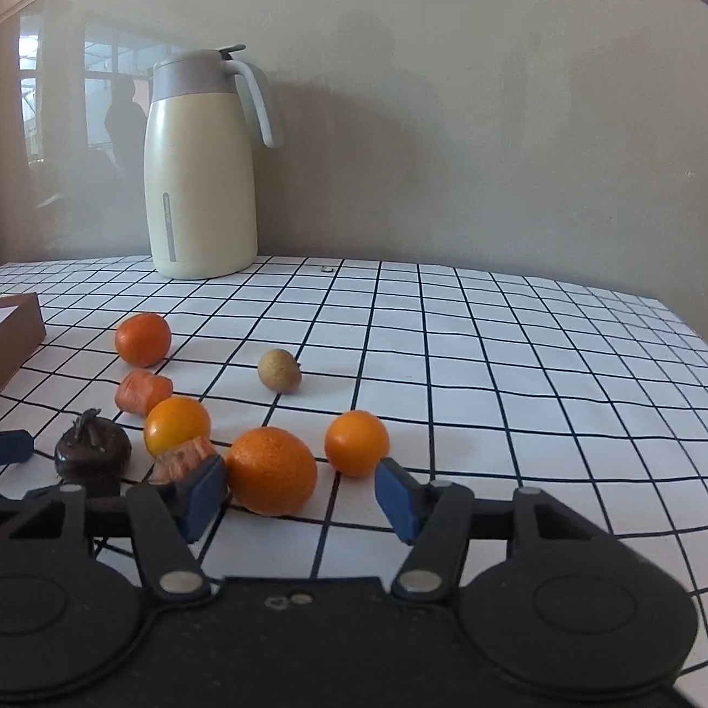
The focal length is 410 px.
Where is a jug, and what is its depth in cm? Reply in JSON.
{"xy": [198, 173], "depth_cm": 39.6}
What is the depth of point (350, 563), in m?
0.154
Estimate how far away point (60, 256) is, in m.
0.639
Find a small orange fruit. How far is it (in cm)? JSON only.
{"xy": [271, 468], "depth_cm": 16.0}
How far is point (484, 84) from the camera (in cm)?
37.6
